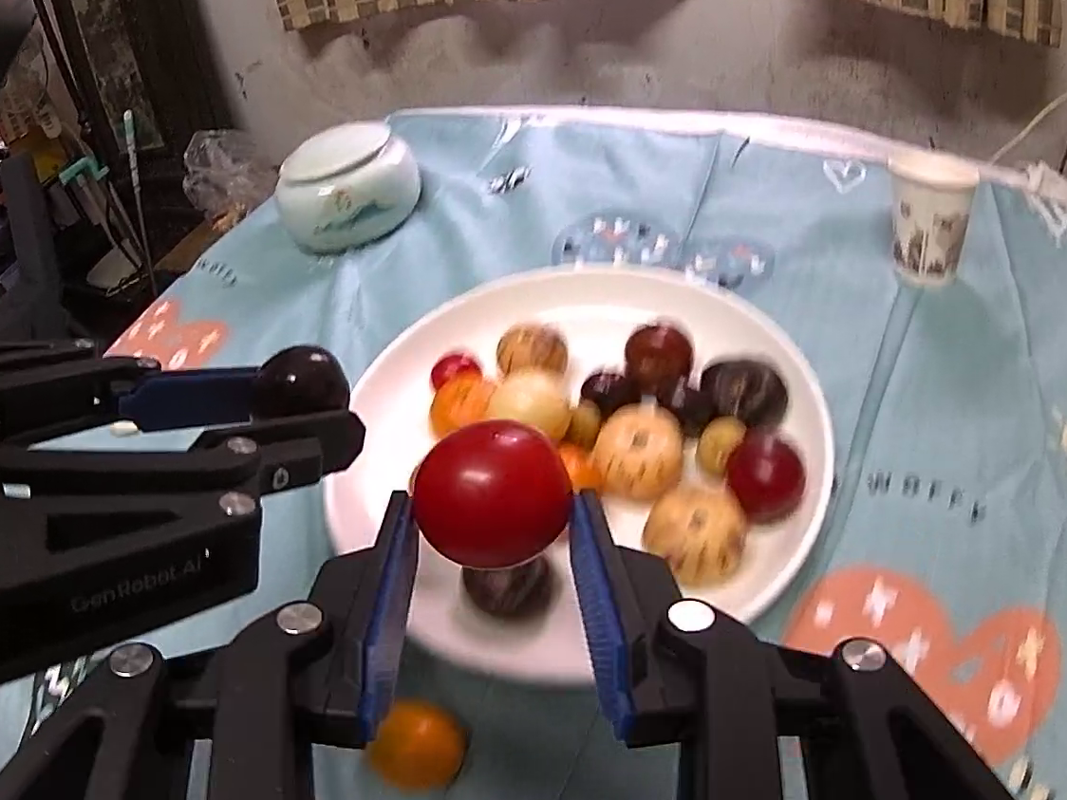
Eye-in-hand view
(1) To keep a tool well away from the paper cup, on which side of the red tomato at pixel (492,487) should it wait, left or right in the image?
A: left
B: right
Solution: A
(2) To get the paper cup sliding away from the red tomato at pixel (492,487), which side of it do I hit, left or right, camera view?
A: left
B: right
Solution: A
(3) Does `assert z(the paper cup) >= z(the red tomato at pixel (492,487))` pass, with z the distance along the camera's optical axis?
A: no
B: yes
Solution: B
